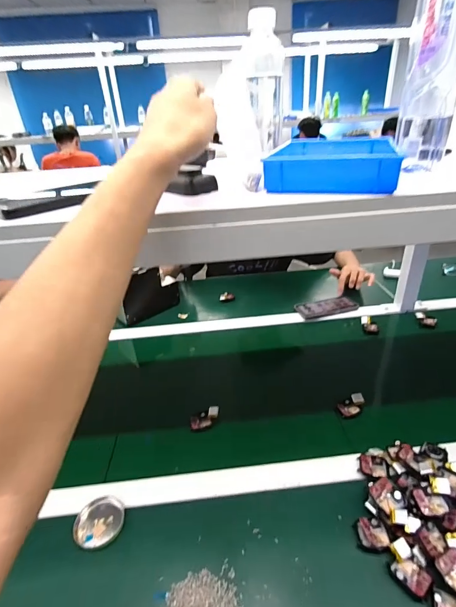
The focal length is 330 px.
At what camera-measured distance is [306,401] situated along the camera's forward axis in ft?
3.90

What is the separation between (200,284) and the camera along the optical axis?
3.765 feet

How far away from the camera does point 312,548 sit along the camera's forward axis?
17.05 inches

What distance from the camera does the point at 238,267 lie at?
120.4 centimetres

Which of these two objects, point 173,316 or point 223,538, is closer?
point 223,538

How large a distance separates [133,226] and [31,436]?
0.14 m

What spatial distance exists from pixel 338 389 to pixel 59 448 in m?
1.09

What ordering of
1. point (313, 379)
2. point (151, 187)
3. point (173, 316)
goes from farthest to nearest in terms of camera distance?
point (313, 379)
point (173, 316)
point (151, 187)

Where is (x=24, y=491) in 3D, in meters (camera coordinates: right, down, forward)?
(-0.102, 0.095, 0.170)

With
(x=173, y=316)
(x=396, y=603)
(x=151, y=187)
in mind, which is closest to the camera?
(x=151, y=187)

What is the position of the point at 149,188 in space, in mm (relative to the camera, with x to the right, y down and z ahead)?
(-56, -83, 242)

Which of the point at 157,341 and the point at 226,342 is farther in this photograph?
the point at 226,342

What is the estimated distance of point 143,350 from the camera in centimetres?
103.1

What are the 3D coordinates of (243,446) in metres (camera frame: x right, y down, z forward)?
(0.029, 0.263, 0.613)

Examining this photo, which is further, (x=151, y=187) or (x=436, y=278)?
(x=436, y=278)

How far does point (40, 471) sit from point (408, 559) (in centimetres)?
45.6

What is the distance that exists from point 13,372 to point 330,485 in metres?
0.49

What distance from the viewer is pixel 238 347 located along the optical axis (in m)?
1.19

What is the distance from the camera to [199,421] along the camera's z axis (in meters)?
0.61

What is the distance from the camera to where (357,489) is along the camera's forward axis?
0.49m

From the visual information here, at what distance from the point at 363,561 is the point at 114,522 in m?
0.33

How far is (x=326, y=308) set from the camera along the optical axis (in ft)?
3.01

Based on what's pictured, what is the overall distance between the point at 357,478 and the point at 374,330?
42.2cm
